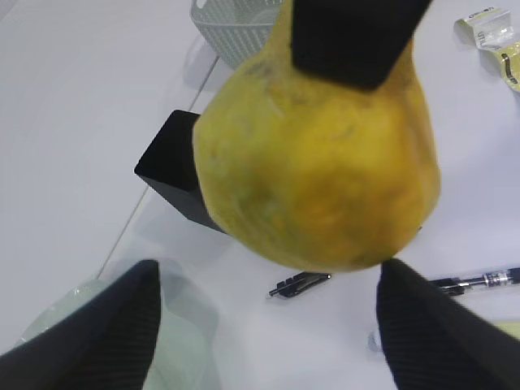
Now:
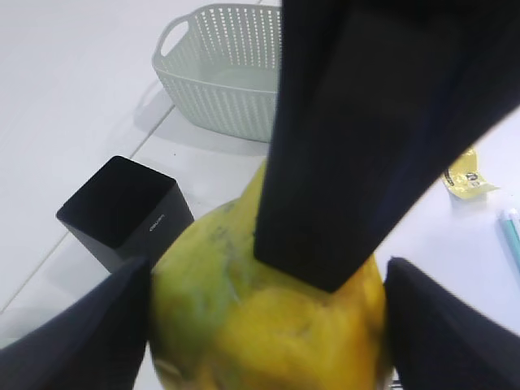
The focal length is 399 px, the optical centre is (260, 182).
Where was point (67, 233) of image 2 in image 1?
[146, 189]
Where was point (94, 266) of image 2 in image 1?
[174, 215]
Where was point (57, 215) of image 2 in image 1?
[135, 171]
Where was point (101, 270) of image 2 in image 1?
[180, 217]
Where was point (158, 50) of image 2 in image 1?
[194, 4]
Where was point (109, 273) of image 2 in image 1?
[187, 220]
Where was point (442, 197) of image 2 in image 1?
[508, 97]
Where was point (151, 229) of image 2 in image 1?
hidden
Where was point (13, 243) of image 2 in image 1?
[101, 206]
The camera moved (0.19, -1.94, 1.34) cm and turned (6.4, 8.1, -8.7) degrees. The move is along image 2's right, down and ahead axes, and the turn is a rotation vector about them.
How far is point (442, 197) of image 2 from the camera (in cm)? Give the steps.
Same point in image 1: (508, 97)
Lens distortion: small
Without the rotation = (508, 97) rotated by (-6.4, -8.1, 8.7) degrees = (439, 178)
Parallax in y = 178 - 197 = -19 px
Pixels from centre = 178 - 182 = -4 px
Depth = (focal length · move down - pixels from centre · move ahead) / parallax = (399 · (-1.94) - (-4) · 1.34) / (-19) = (-774.06 - (-5.36)) / (-19) = -768.7 / (-19) = 40.5 cm
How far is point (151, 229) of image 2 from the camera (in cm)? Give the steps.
Same point in image 1: hidden, so can't triangulate
Depth by eye ≈ 32.5 cm
